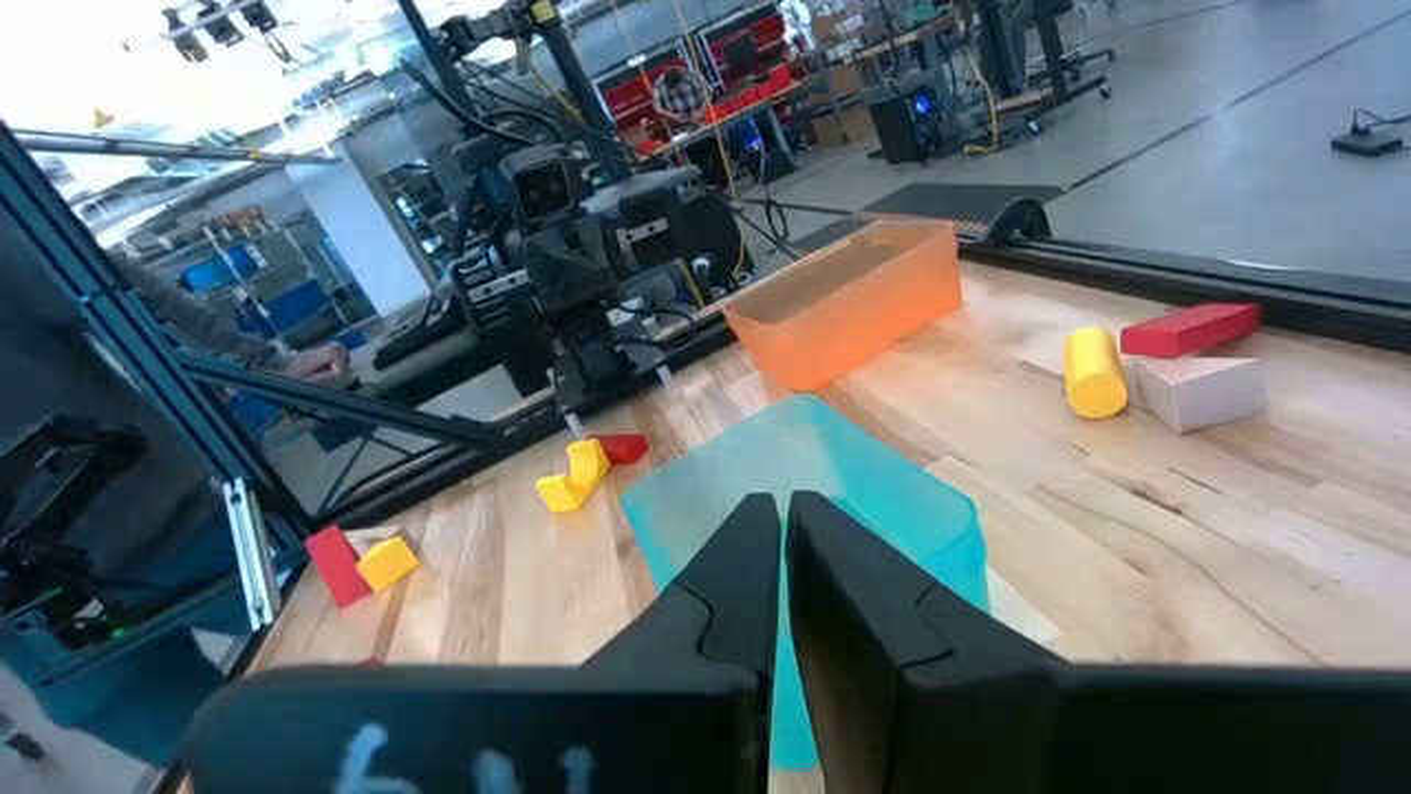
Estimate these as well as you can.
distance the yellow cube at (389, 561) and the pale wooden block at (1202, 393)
About 23.3 in
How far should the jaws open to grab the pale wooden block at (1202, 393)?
About 1.4 in
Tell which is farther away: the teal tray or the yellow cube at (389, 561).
The yellow cube
